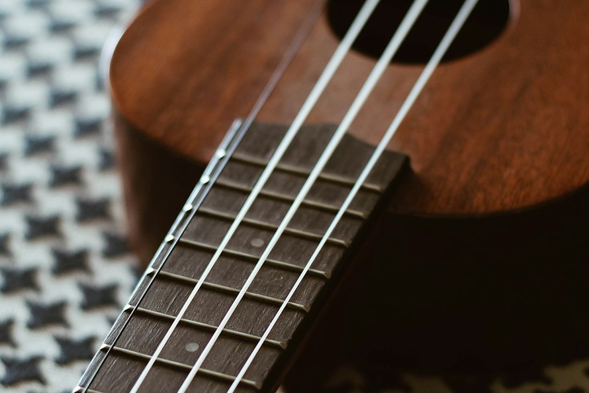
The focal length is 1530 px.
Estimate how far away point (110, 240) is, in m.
0.396
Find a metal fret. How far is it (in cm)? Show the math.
Position in the image: (206, 327)
Endpoints: (125, 307), (285, 347)
Size in pixels = sqrt((285 - 125)**2 + (347 - 307)**2) = 165 px
Physical size ~ 3.3 cm
Depth = focal length * physical size / size in pixels = 1530 * 3.3 / 165 = 30.6 cm
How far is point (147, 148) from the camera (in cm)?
34.5
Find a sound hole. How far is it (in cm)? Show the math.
Position in the image: (428, 16)
Endpoints: (327, 10), (509, 12)
Size in pixels = sqrt((509 - 327)**2 + (12 - 10)**2) = 182 px
Physical size ~ 4.7 cm
Depth = focal length * physical size / size in pixels = 1530 * 4.7 / 182 = 39.5 cm
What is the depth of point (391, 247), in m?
0.331
